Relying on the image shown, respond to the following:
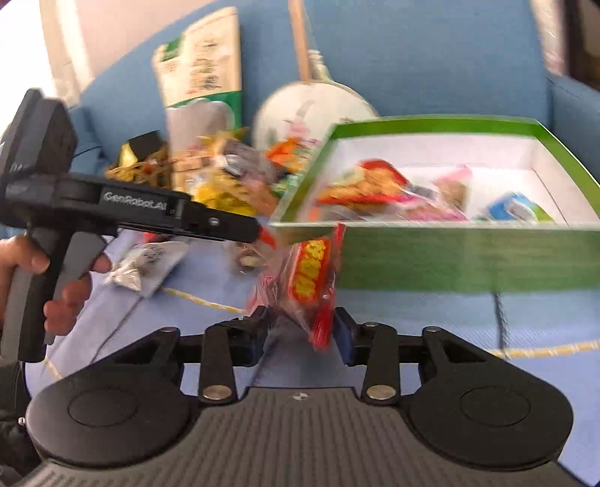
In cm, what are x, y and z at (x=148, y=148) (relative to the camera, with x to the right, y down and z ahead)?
(-27.1, -16.9, 41.5)

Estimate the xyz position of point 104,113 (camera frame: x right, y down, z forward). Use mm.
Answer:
(-511, -341, 526)

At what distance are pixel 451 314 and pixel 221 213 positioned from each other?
170 mm

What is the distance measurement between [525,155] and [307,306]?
13.47 inches

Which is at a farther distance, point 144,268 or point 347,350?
point 144,268

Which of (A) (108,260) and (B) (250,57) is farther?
(B) (250,57)

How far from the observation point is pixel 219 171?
0.963 ft

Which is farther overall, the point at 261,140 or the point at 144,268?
the point at 261,140

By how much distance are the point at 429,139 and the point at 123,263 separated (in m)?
0.398

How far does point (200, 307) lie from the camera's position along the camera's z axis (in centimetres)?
23.9

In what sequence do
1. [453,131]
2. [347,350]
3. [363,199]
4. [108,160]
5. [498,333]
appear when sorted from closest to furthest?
1. [347,350]
2. [498,333]
3. [363,199]
4. [453,131]
5. [108,160]

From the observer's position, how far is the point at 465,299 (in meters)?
0.181

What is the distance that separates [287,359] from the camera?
0.183 meters

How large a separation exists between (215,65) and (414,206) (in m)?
0.344

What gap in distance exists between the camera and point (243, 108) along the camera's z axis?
39.1 centimetres

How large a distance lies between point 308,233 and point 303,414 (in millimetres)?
147

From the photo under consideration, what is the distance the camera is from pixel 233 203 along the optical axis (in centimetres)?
31.8

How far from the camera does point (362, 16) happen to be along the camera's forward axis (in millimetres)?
274

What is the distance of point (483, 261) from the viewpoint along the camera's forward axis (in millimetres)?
158

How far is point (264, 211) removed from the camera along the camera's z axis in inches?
11.55

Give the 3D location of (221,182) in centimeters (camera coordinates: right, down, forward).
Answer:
(-8.9, -6.9, 29.1)

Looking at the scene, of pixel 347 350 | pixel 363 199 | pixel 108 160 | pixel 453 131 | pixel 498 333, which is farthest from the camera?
pixel 108 160

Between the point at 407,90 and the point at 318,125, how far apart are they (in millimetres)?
133
